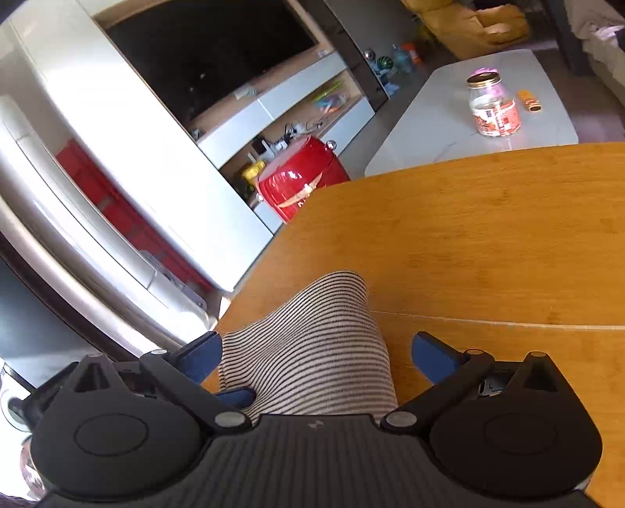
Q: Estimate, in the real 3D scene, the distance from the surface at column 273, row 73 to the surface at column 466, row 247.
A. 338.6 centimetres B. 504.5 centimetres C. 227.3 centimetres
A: C
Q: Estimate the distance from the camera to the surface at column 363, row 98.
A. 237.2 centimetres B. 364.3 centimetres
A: A
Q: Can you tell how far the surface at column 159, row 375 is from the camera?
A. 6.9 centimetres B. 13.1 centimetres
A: A
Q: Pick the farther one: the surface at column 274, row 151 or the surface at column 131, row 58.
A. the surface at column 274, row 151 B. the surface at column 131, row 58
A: A
